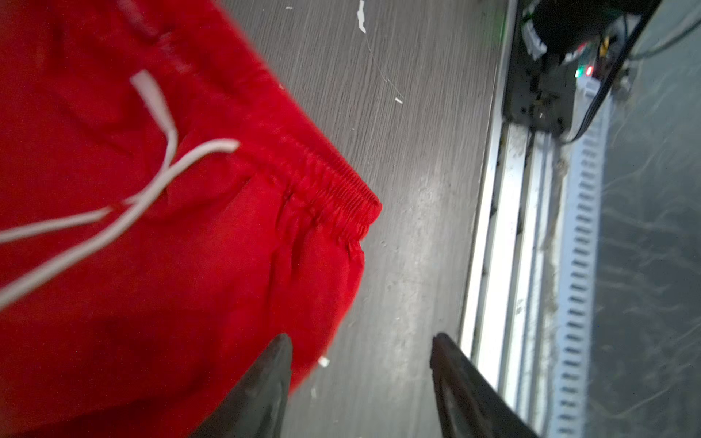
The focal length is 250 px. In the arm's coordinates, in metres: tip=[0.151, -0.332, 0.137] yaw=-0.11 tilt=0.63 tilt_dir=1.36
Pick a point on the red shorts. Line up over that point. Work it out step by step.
Red shorts: pixel (130, 344)
Going straight down, the gripper lands at: (345, 299)
Offset right in the picture ~ -0.151 m
Offset up in the picture ~ -0.023 m
Picture right, in the arm's axes = (cos(yaw), sin(yaw)) = (cos(-0.11), sin(-0.11)) = (0.994, -0.110)
Picture up, in the arm's axes = (-sin(yaw), cos(yaw)) = (0.110, 0.994)
Move = offset right * picture right + offset up * picture up = -0.151 * (0.994, -0.110) + (-0.023) * (0.110, 0.994) = (-0.153, -0.006) m
New position = tip + move = (0.151, -0.332) + (-0.153, -0.006) = (-0.002, -0.338) m
Distance to move = sqrt((-0.153)**2 + (-0.006)**2) = 0.153 m
Lined up before moving (within 0.02 m)? 0.153 >= 0.02, so no
